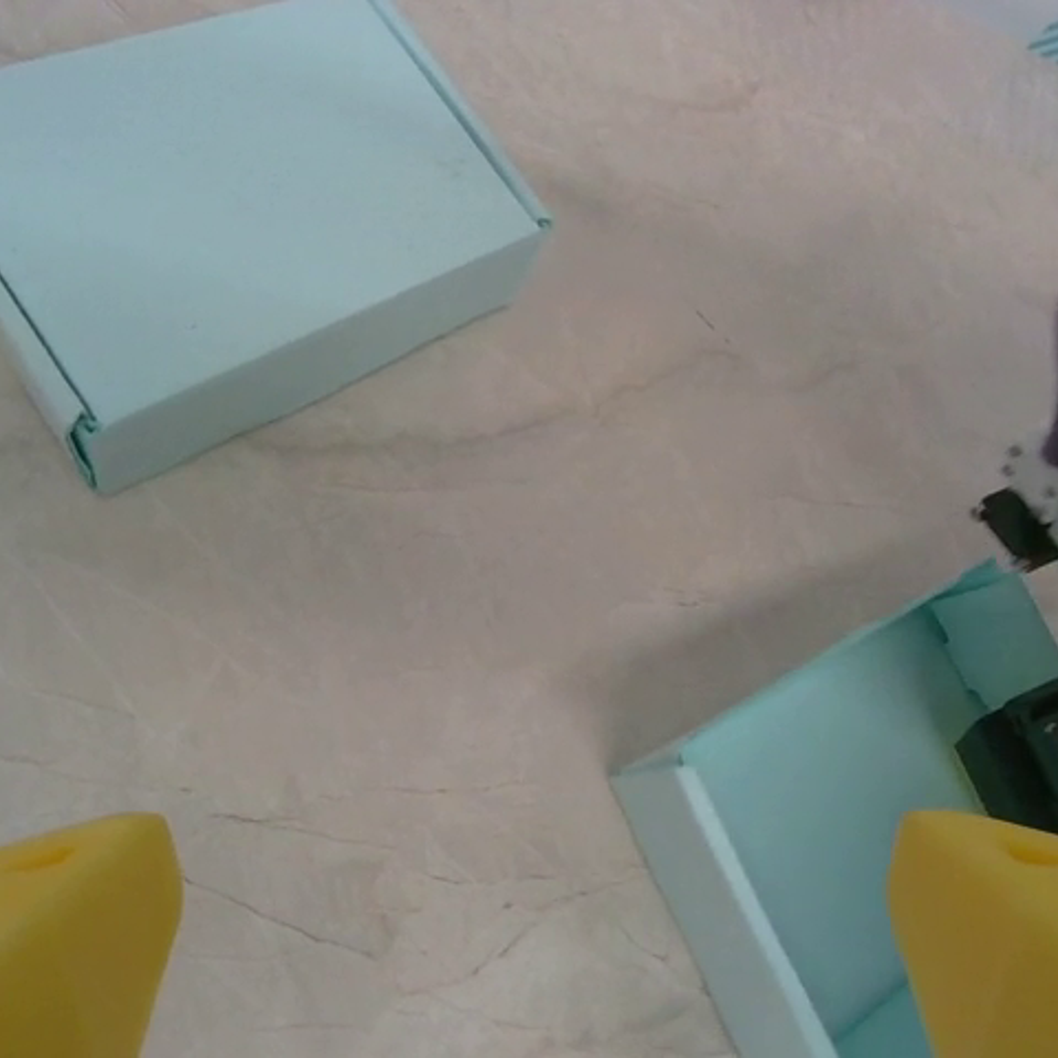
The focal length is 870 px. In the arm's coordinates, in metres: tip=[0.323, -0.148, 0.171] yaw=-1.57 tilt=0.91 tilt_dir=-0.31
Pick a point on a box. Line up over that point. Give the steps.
Box: pixel (201, 221)
Where the gripper would land: (316, 880)
Gap right in the picture ≈ -0.051 m
Gap up in the picture ≈ 0.162 m
Picture right, in the arm's axes = (cos(yaw), sin(yaw)) = (cos(-1.57), sin(-1.57)) = (0.001, -1.000)
Picture up, in the arm's axes = (-sin(yaw), cos(yaw)) = (1.000, 0.001)
Move = gap right × picture right + gap up × picture up = -0.051 × (0.001, -1.000) + 0.162 × (1.000, 0.001) = (0.162, 0.051) m
New position = tip + move = (0.323, -0.148) + (0.162, 0.051) = (0.485, -0.097) m
Length of the move = √(0.162² + 0.051²) = 0.170 m
Lined up to begin with (within 0.02 m)? 0.170 ≥ 0.02, so no
